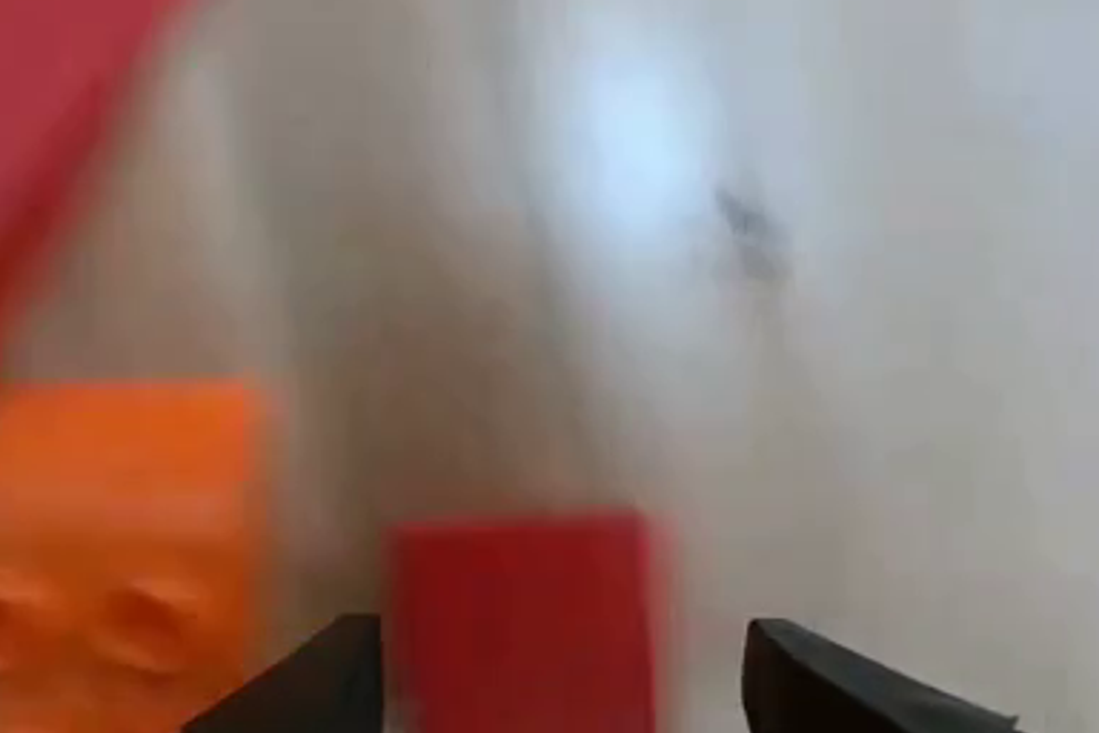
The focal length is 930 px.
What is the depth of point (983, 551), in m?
0.120
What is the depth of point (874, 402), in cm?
11.6
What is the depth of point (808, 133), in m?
0.111
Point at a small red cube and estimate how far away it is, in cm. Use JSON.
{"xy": [525, 674], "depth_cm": 10.6}
